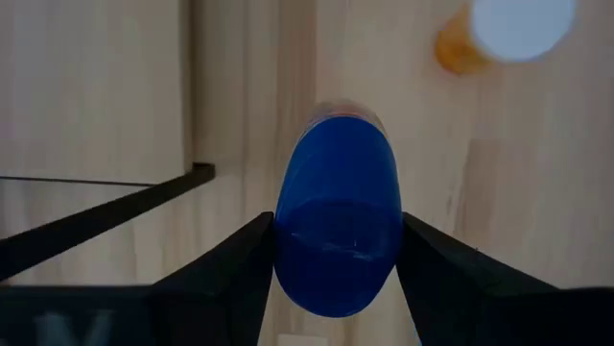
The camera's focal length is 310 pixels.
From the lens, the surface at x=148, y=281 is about 253 mm away.
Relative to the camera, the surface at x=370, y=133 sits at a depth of 100 mm.
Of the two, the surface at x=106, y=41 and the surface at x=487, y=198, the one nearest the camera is the surface at x=106, y=41.
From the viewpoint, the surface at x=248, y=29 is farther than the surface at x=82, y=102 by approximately 29 mm.
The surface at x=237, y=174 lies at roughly 233 mm from the camera.
